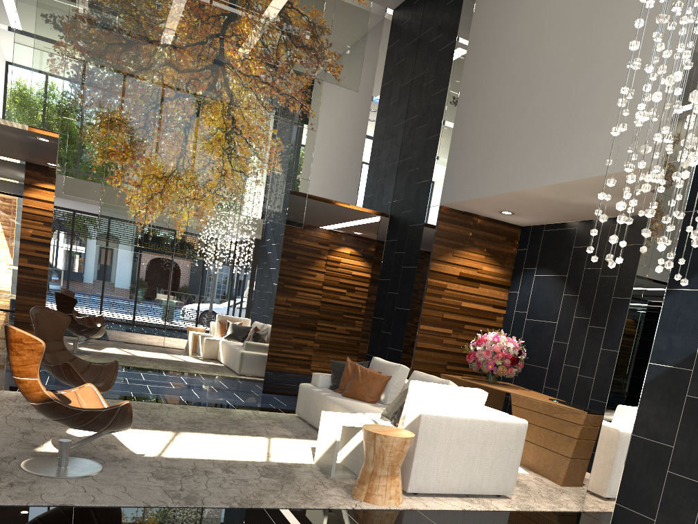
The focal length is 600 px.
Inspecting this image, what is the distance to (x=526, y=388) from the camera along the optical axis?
7.45 m

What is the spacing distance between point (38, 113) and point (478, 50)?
5.10m

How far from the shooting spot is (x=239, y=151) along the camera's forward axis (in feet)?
23.9

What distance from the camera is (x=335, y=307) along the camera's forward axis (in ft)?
38.9

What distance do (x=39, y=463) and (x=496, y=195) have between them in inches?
202

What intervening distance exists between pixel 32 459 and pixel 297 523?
1.87 metres

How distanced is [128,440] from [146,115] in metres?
3.69

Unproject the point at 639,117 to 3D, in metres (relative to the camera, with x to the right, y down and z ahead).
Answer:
(1.33, -0.64, 2.95)

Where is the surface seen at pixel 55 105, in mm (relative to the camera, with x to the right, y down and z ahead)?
(-2963, -1526, 6553)

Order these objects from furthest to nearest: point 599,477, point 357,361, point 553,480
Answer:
1. point 357,361
2. point 553,480
3. point 599,477

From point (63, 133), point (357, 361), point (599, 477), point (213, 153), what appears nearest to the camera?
point (599, 477)

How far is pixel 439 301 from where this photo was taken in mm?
7784

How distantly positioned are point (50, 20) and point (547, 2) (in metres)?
4.91

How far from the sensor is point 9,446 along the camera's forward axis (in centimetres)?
402

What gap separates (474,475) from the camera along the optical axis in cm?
450

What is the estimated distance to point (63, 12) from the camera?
6625 millimetres

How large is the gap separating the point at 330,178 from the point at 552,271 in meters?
3.25

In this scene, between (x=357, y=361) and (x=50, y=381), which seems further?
(x=357, y=361)

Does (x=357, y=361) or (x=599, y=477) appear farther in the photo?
(x=357, y=361)

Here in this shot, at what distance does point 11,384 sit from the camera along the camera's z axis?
245 inches

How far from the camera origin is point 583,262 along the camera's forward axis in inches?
280

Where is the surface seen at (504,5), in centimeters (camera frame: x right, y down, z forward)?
(171, -273, 740)

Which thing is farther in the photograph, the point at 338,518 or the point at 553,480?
the point at 553,480
